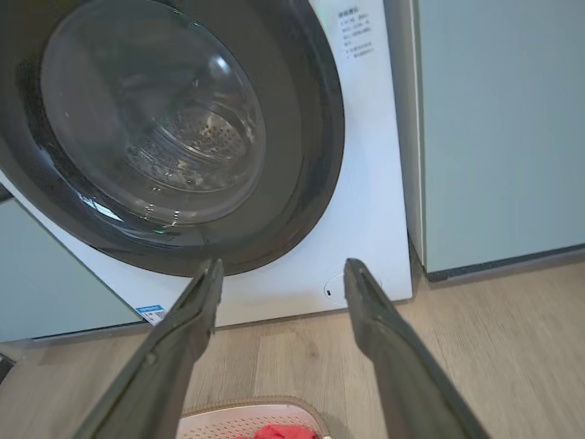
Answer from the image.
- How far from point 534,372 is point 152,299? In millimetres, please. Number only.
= 717
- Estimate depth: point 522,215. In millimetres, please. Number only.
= 504
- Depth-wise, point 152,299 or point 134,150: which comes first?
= point 134,150
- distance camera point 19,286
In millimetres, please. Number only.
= 644
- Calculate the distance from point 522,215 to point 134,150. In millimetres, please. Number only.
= 628
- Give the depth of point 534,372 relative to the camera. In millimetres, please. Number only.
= 484
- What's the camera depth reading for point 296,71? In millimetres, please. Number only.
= 321
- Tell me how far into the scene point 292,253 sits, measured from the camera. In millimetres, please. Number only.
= 535
